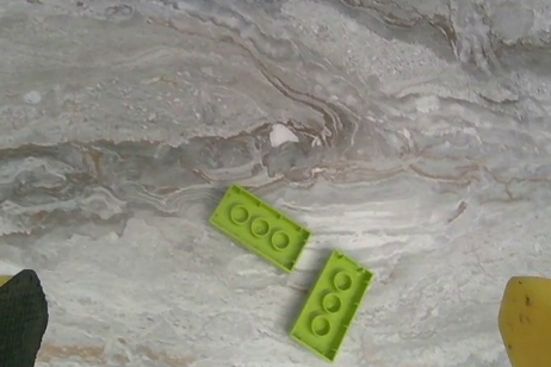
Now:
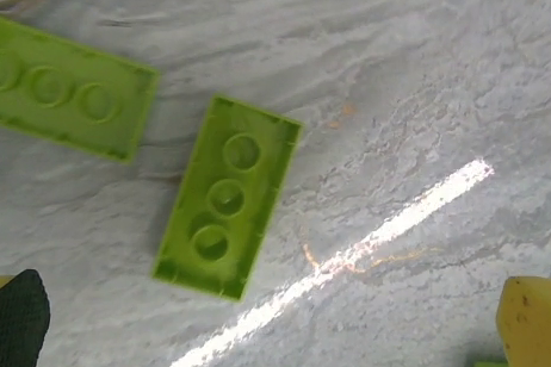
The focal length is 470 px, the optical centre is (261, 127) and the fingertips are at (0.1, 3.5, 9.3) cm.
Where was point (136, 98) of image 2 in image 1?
[298, 242]
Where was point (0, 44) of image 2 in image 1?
[243, 203]
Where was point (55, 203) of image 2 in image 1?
[243, 288]
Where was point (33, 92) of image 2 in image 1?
[252, 228]
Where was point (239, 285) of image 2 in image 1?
[332, 352]
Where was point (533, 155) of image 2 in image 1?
[490, 326]
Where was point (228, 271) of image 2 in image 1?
[326, 345]
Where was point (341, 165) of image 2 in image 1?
[386, 305]
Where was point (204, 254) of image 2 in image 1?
[316, 331]
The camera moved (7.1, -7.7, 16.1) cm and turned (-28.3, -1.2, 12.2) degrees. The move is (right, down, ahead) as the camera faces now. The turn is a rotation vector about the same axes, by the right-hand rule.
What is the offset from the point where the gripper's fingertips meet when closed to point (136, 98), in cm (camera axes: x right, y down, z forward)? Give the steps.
Same point in image 1: (298, 242)
Lens distortion: small
With the camera's turn undone = (298, 242) rotated by (28.3, 1.2, -12.2) degrees = (307, -5)
Disparity in x = 307 - 136 = 171 px
Pixels from centre = 307 - 261 = 46 px
Depth = (focal length * move right - pixels from centre * move ahead) / disparity = (470 * 7.1 - 46 * 16.1) / 171 = (3337 - 740.6) / 171 = 2596.4 / 171 = 15.2 cm
Right of the camera = (x - centre x) * depth / focal length = (136 - 261) * 15.2 / 470 = -4.0 cm
Down from the camera = (y - centre y) * depth / focal length = (98 - 127) * 15.2 / 470 = -0.9 cm
Offset = (right, down, depth) - fingertips = (-4.0, -0.9, 15.2) - (0.1, 3.5, 9.3) = (-4.1, -4.4, 5.9) cm
Is that point where the fingertips would close? no
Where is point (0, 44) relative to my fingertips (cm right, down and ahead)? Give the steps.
Same point in image 1: (243, 203)
Lens distortion: small
With the camera's turn undone = (243, 203) rotated by (28.3, 1.2, -12.2) degrees = (244, -33)
Disparity in x = 244 - 0 = 244 px
Pixels from centre = 244 - 261 = -17 px
Depth = (focal length * move right - pixels from centre * move ahead) / disparity = (470 * 7.1 - (-17) * 16.1) / 244 = (3337 - (-273.7)) / 244 = 3610.7 / 244 = 14.8 cm
Right of the camera = (x - centre x) * depth / focal length = (0 - 261) * 14.8 / 470 = -8.2 cm
Down from the camera = (y - centre y) * depth / focal length = (44 - 127) * 14.8 / 470 = -2.6 cm
Offset = (right, down, depth) - fingertips = (-8.2, -2.6, 14.8) - (0.1, 3.5, 9.3) = (-8.3, -6.1, 5.5) cm
Is that point where the fingertips would close? no
